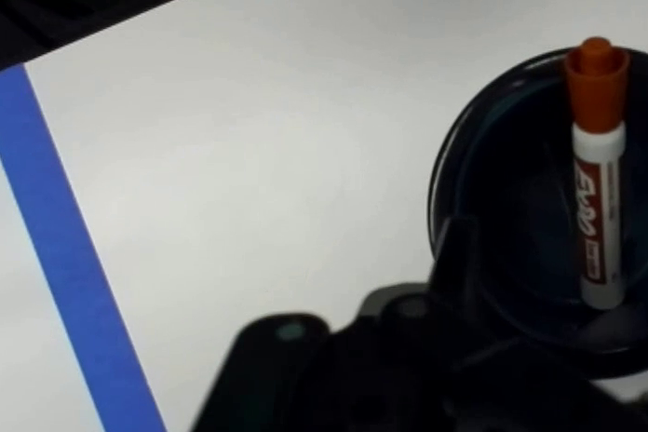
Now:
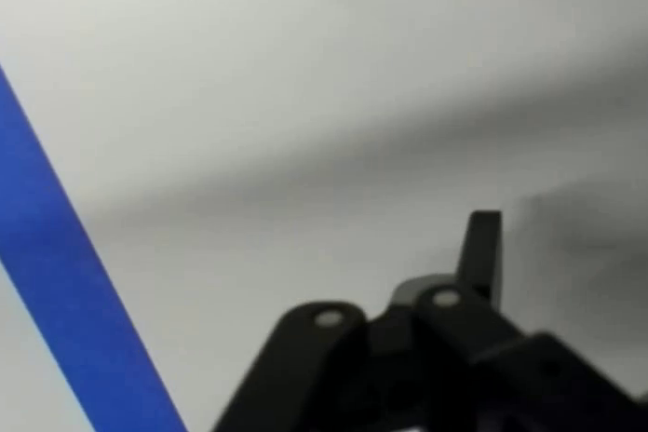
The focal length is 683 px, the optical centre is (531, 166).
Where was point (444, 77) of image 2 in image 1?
hidden
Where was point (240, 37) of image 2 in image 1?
hidden
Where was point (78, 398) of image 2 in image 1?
out of view
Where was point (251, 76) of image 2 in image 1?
out of view
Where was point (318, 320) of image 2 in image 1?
on the gripper
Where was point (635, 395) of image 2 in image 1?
on the gripper
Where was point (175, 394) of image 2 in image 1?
out of view
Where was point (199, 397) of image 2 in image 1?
out of view
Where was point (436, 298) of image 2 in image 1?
on the gripper
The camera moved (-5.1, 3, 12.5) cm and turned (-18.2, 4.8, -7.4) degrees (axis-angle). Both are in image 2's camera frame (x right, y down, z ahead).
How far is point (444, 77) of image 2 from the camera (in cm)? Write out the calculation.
Match in image 1: hidden, so can't triangulate
Depth ≈ 17.7 cm
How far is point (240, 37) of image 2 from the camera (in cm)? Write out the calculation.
Match in image 1: hidden, so can't triangulate
Depth ≈ 17.0 cm
